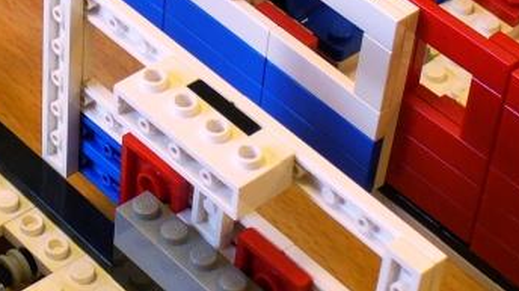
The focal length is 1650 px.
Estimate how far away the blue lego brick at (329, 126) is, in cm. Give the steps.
Opposite edges: (263, 82), (378, 169)
Physical size ≈ 3.1 cm
Size in pixels = sqrt((378 - 263)^2 + (169 - 82)^2) = 144 px
Depth = focal length * physical size / size in pixels = 1650 * 3.1 / 144 = 35.5 cm
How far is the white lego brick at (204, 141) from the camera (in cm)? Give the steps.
Opposite edges: (141, 69), (275, 197)
Physical size ≈ 3.3 cm
Size in pixels = sqrt((275 - 141)^2 + (197 - 69)^2) = 185 px
Depth = focal length * physical size / size in pixels = 1650 * 3.3 / 185 = 29.4 cm
